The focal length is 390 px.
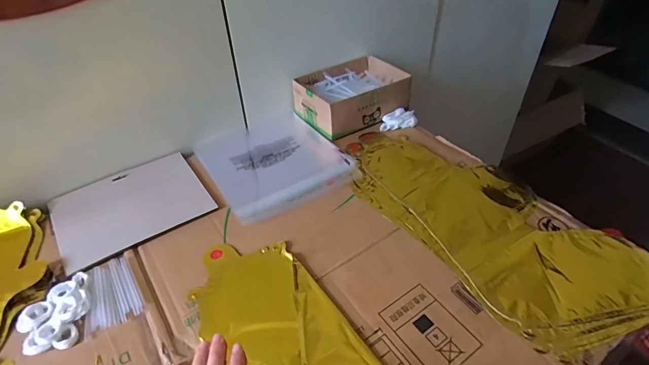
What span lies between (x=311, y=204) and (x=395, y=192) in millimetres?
125

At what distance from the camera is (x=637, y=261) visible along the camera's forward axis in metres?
0.473

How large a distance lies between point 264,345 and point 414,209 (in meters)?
0.268

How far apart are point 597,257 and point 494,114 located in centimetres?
87.6

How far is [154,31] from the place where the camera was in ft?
2.274

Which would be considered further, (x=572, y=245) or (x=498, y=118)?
(x=498, y=118)

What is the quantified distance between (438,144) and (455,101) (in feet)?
2.339

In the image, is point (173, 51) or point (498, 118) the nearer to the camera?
point (173, 51)

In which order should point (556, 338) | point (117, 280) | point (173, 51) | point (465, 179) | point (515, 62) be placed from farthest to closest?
point (515, 62) → point (173, 51) → point (465, 179) → point (117, 280) → point (556, 338)

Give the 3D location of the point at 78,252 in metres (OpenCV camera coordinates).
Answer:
(-0.350, 0.100, 0.549)

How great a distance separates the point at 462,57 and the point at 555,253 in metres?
0.899

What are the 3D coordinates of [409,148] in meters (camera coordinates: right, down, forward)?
(0.144, -0.058, 0.650)

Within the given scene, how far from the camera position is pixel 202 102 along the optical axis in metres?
0.751

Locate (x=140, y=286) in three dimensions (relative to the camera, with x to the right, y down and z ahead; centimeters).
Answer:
(-22.0, 12.4, 46.0)

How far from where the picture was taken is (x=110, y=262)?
483 mm

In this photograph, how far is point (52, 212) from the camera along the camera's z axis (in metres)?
0.559

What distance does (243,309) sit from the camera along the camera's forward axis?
43.3 cm

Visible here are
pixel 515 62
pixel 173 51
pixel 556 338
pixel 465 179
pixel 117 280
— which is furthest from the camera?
pixel 515 62

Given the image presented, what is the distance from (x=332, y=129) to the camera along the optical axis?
66.0 centimetres

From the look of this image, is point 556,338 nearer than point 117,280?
Yes

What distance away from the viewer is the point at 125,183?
2.041ft

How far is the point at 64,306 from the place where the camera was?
1.415ft

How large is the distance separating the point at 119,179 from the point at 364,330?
45.4cm
